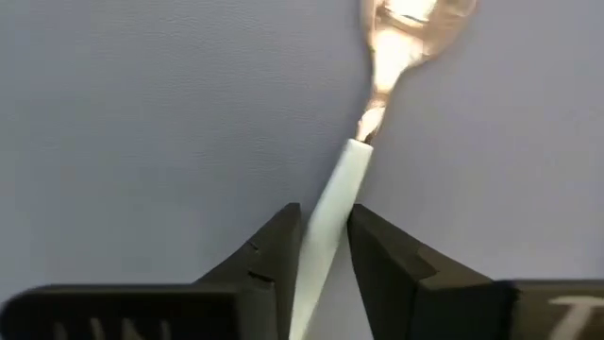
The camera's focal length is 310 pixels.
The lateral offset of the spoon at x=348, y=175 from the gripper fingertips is four millimetres to the right.
